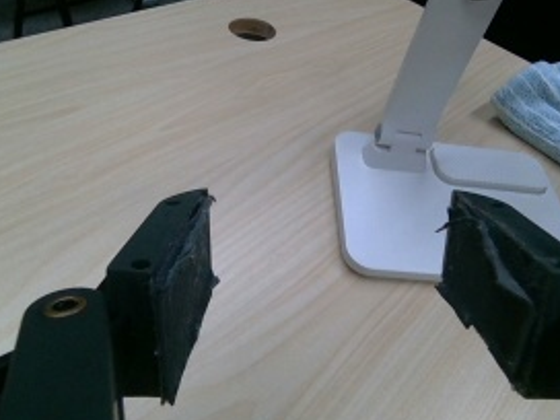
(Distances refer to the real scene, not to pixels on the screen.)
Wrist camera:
How far does pixel (188, 270) sit from pixel (363, 11)? Reply in plain English.

Between pixel (363, 11) and pixel (188, 270), the distance is 530mm.

What's the 3D distance pixel (474, 241) to pixel (431, 394)? Reply in plain English.

The direct distance between pixel (474, 241) and pixel (431, 394) works out to 170mm.

Roughly how much farther back than pixel (188, 270) is pixel (523, 132)? Reply in plain English.

Compared with pixel (188, 270), pixel (523, 132) is farther from the lens by 305mm.

Of pixel (363, 11) and pixel (431, 394), which sits deeper in the scene? Reply in plain English.

Between pixel (431, 394) and pixel (363, 11), the one that lies farther from the camera is pixel (363, 11).

Which is the more faraway one, pixel (21, 398) or pixel (474, 241)? Reply in plain English.

Of the pair pixel (21, 398) and pixel (474, 241), the one farther out is pixel (474, 241).

In this image, is pixel (194, 23) over 1000mm away from the camera? Reply YES or NO.

NO

How far is it from pixel (194, 23) over to pixel (21, 398)? Reply in plain English.

From pixel (194, 23) to pixel (21, 398) it is 457mm.

